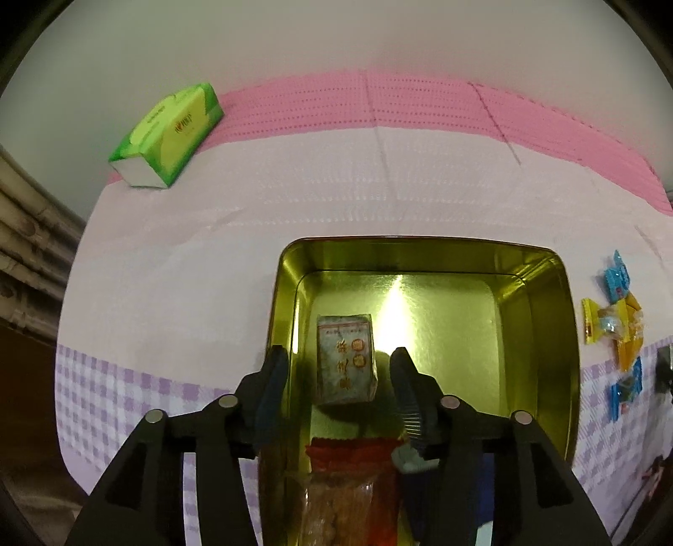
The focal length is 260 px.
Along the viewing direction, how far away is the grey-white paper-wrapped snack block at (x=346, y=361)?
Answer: 13.7 centimeters.
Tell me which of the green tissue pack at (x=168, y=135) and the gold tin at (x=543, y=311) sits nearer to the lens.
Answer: The gold tin, it seems.
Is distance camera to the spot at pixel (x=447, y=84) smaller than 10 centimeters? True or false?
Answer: False.
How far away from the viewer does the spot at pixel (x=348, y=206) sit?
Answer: Maybe 20.2 centimeters.
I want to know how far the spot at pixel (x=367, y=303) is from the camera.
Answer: It's roughly 17.2 centimeters from the lens.
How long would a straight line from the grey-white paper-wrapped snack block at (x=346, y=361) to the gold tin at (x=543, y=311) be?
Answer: It's about 14.3 centimeters.
